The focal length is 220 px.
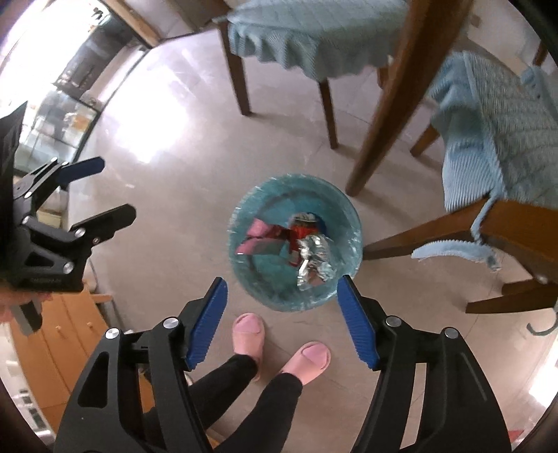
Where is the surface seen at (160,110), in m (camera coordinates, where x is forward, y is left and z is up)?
(0.917, 0.673, 0.651)

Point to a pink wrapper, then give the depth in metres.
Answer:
(260, 237), 0.438 metres

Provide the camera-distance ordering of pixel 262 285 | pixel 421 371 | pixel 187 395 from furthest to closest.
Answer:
pixel 421 371
pixel 262 285
pixel 187 395

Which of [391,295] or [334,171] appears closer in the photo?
[391,295]

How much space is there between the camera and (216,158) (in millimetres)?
751

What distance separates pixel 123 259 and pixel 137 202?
0.292 metres

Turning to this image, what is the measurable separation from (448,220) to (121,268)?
3.923 ft

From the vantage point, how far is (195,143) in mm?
792

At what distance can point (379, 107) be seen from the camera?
26.1 centimetres

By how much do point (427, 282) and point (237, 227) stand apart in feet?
1.824

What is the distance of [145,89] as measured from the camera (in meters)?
1.037

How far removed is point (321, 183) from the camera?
1.183 ft

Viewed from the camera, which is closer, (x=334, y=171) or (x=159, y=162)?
(x=334, y=171)

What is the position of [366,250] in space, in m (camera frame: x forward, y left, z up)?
(0.525, -0.219, -0.060)

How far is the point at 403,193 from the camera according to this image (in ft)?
1.875

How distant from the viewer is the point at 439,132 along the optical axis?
236 mm

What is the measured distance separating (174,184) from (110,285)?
2.250ft

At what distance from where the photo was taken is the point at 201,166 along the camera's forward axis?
765mm
